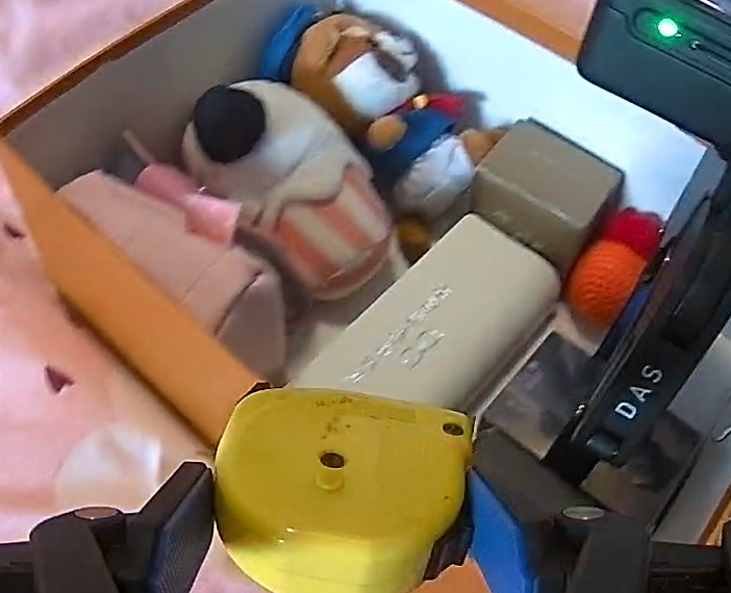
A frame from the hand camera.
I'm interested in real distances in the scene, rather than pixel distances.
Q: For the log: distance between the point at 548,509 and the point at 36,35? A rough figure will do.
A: approx. 42 cm
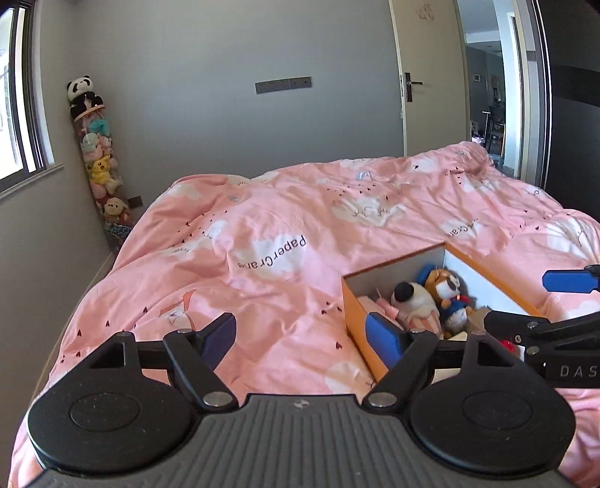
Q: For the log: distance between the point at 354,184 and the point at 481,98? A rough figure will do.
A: approx. 451 cm
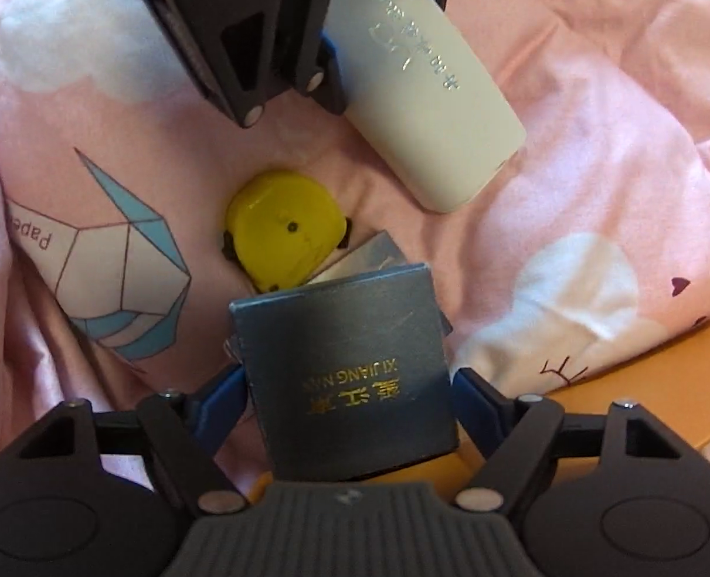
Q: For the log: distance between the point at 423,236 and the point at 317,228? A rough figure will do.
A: approx. 5 cm
